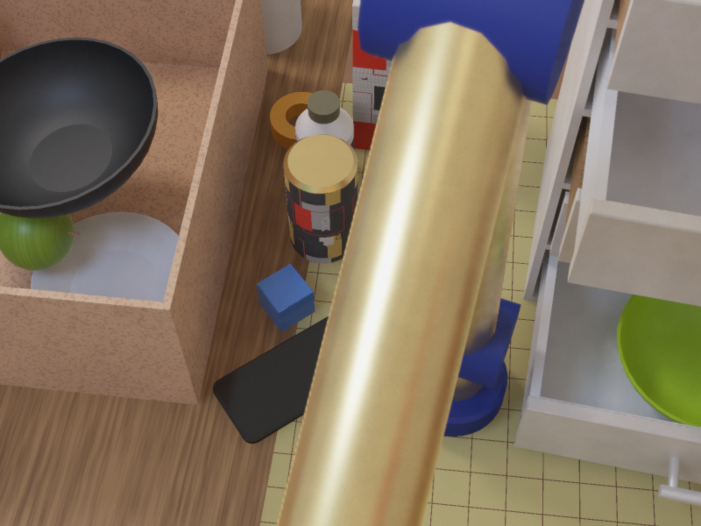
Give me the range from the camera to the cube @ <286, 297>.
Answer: 95.0cm
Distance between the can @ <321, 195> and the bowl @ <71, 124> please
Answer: 25.7cm
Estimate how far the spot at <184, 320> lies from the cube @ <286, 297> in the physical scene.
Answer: 12.9cm
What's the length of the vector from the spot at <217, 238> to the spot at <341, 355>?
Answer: 57.3cm
